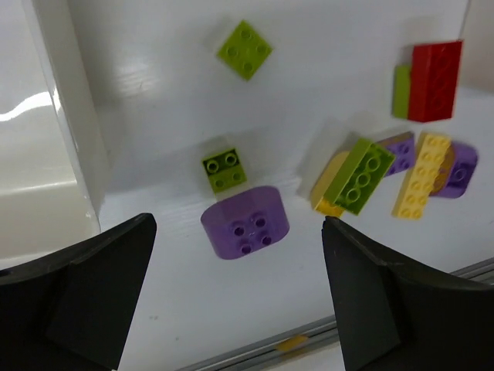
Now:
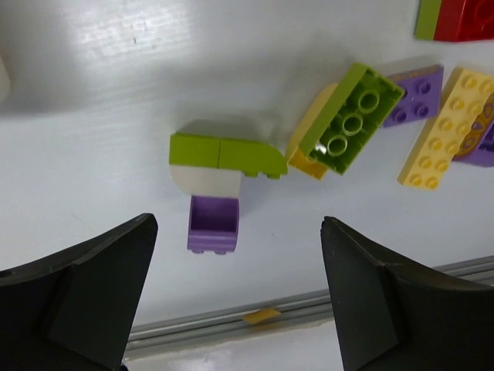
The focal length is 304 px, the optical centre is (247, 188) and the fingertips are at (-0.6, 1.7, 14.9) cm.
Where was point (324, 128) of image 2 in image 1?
[344, 184]
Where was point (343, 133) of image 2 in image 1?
[357, 186]
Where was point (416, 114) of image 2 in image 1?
[401, 167]
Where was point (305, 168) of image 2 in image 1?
[328, 211]
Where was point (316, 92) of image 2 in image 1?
[331, 156]
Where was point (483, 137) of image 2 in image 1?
[448, 178]
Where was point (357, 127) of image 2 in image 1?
[366, 181]
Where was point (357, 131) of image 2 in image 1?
[366, 184]
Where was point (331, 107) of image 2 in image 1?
[347, 168]
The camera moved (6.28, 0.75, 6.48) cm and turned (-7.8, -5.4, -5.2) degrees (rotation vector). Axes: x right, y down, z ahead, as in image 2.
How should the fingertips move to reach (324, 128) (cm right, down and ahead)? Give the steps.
Same point in image 1: (344, 184)
Lens distortion: small
With the camera's turn undone = (344, 184) rotated by (7.8, 5.4, 5.2) degrees = (380, 152)
Shift in x = 380 − 324 = 56 px
Pixels from centre = 380 − 247 = 133 px
Depth = (focal length × move right − pixels from centre × move ahead) ÷ shift = (304 × 6.28 − 133 × 6.48) ÷ 56 = (1909.12 − 861.84) ÷ 56 = 1047.28 ÷ 56 = 18.7 cm
Right of the camera = (x − centre x) × depth ÷ focal length = (324 − 247) × 18.7 ÷ 304 = 4.7 cm
Down from the camera = (y − centre y) × depth ÷ focal length = (128 − 188) × 18.7 ÷ 304 = -3.7 cm
Offset = (right, down, depth) − fingertips = (4.7, -3.7, 18.7) − (-0.6, 1.7, 14.9) = (5.3, -5.4, 3.8) cm
Between the fingers? no
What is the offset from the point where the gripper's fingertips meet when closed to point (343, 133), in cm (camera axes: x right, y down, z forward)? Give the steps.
Same point in image 1: (357, 186)
Lens distortion: small
With the camera's turn undone = (357, 186) rotated by (7.8, 5.4, 5.2) degrees = (393, 155)
Shift in x = 393 − 343 = 50 px
Pixels from centre = 393 − 247 = 146 px
Depth = (focal length × move right − pixels from centre × move ahead) ÷ shift = (304 × 6.28 − 146 × 6.48) ÷ 50 = (1909.12 − 946.08) ÷ 50 = 963.04 ÷ 50 = 19.3 cm
Right of the camera = (x − centre x) × depth ÷ focal length = (343 − 247) × 19.3 ÷ 304 = 6.1 cm
Down from the camera = (y − centre y) × depth ÷ focal length = (133 − 188) × 19.3 ÷ 304 = -3.5 cm
Offset = (right, down, depth) − fingertips = (6.1, -3.5, 19.3) − (-0.6, 1.7, 14.9) = (6.7, -5.2, 4.4) cm
Between the fingers? no
